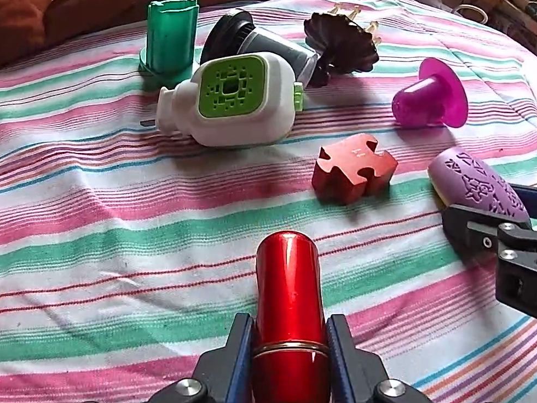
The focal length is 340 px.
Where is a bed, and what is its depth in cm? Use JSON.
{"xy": [105, 234], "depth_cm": 14.1}
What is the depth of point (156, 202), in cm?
15.8
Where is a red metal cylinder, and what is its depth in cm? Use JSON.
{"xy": [290, 332], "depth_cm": 10.4}
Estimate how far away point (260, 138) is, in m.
0.165
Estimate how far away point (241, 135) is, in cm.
16.2
